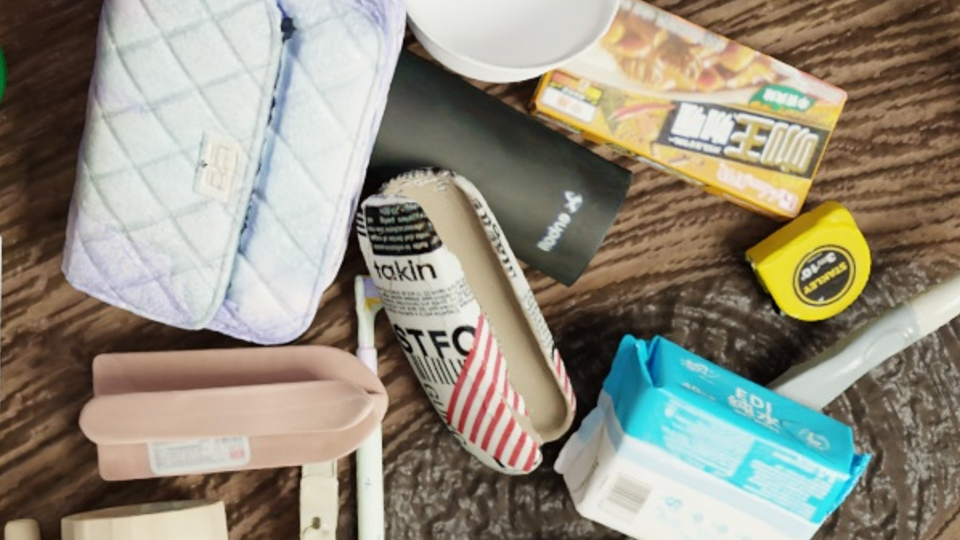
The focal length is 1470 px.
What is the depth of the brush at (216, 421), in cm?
72.6
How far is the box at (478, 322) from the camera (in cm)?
74.4
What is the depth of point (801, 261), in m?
0.766
